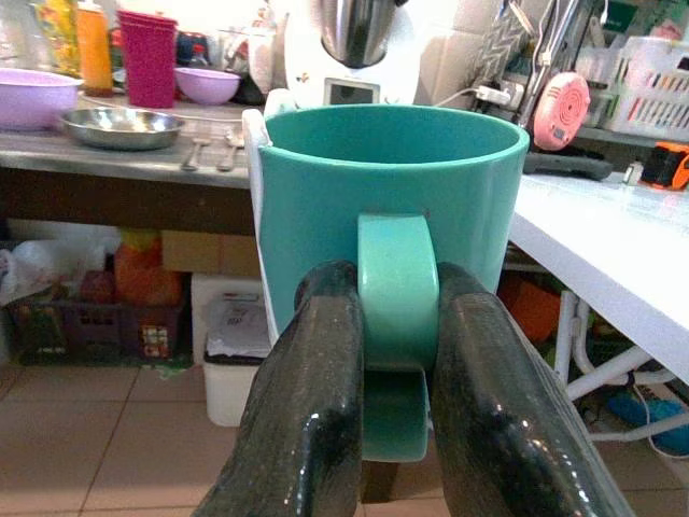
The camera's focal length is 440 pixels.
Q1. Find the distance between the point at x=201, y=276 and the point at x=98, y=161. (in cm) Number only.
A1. 63.9

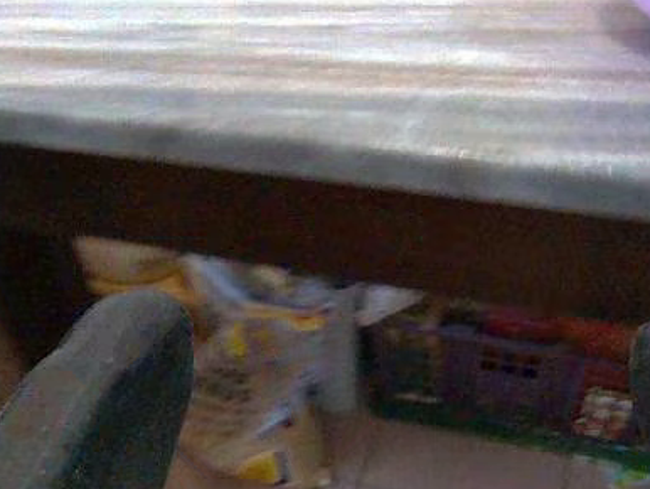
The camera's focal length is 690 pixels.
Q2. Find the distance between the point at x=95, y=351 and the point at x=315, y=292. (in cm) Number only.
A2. 73.9

